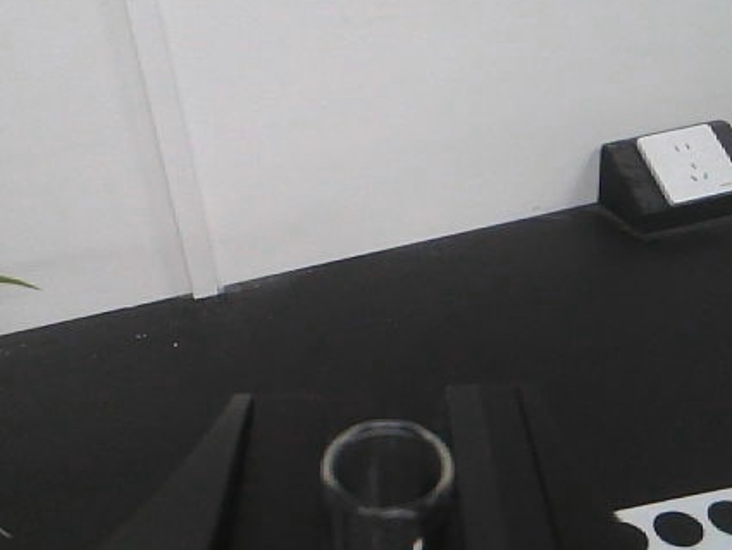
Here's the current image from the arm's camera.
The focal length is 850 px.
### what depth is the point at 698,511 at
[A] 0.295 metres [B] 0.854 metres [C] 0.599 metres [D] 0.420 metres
[D] 0.420 metres

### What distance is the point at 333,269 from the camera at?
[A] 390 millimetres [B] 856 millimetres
[B] 856 millimetres

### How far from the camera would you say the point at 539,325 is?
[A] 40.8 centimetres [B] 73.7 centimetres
[B] 73.7 centimetres

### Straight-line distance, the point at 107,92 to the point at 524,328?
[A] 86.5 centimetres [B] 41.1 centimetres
[B] 41.1 centimetres

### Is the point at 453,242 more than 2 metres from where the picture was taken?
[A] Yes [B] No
[B] No

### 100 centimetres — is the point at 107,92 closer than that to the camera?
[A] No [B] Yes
[B] Yes

